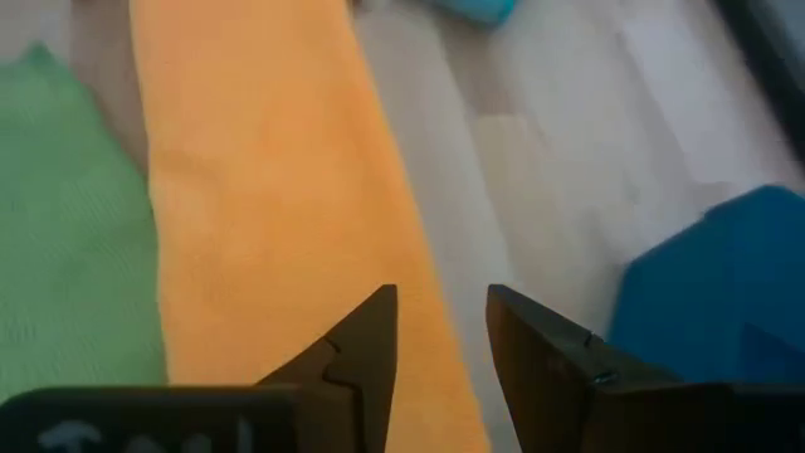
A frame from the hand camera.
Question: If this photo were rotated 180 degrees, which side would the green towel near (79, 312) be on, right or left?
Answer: right

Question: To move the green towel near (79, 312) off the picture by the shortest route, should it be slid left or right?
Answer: left

